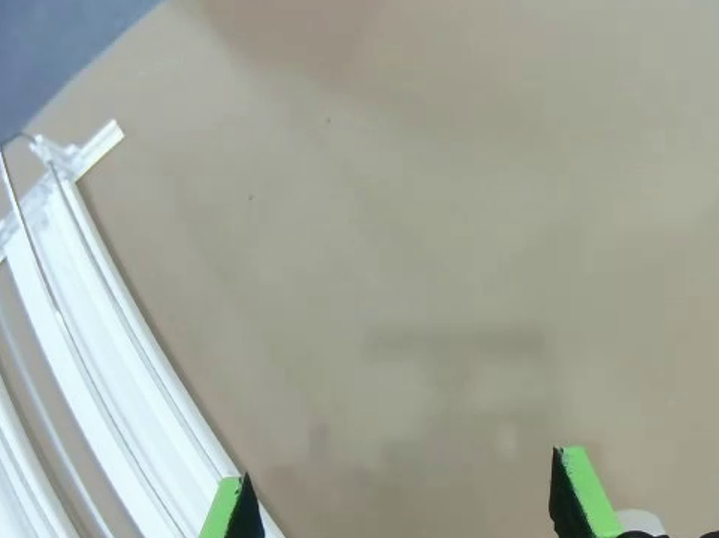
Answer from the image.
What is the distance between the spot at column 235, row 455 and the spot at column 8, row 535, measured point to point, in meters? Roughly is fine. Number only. 0.18
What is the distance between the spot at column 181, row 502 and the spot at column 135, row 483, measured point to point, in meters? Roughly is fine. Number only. 0.03
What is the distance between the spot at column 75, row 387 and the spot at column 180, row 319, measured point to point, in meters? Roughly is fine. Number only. 0.08
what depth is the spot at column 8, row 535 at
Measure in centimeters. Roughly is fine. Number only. 26
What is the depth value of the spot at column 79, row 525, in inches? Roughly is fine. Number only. 10
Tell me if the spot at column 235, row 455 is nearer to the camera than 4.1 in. No.
